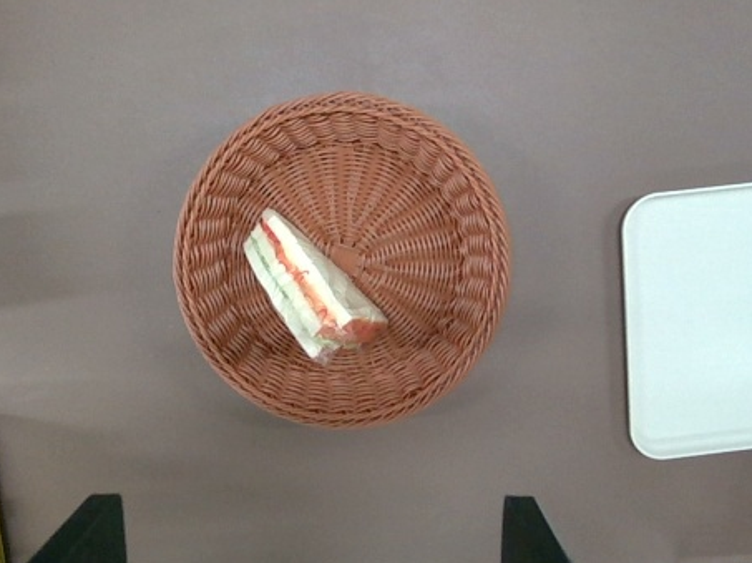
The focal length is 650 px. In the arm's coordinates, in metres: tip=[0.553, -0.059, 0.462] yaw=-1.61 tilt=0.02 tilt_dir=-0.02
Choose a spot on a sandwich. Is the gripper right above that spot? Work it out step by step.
Sandwich: at (311, 283)
Going straight down, the gripper lands at: (348, 302)
Offset right in the image: about -0.031 m
Offset up in the image: about 0.015 m
Image right, in the arm's axes = (cos(yaw), sin(yaw)) = (cos(-1.61), sin(-1.61)) = (-0.039, -0.999)
Image up, in the arm's axes = (-sin(yaw), cos(yaw)) = (0.999, -0.039)
Move = offset right * image right + offset up * image up = -0.031 * (-0.039, -0.999) + 0.015 * (0.999, -0.039) = (0.016, 0.030) m
New position = tip + move = (0.553, -0.059) + (0.016, 0.030) = (0.569, -0.029) m
Length of the move = sqrt(0.016^2 + 0.030^2) = 0.034 m
Lined up (within 0.02 m)? 0.034 >= 0.02, so no
